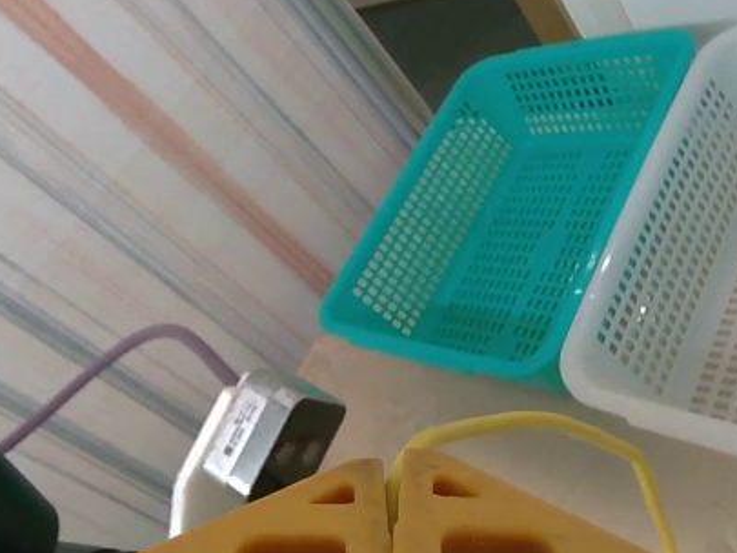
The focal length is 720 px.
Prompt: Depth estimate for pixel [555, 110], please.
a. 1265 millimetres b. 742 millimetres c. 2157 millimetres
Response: b

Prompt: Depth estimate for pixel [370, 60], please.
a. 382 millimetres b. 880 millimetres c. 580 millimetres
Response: b

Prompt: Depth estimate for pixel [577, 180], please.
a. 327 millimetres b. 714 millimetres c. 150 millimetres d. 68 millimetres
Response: b

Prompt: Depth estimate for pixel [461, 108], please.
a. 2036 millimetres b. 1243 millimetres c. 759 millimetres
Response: c

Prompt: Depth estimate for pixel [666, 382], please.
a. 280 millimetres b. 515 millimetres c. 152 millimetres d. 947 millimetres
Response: b

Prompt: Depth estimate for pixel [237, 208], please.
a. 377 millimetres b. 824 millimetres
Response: b

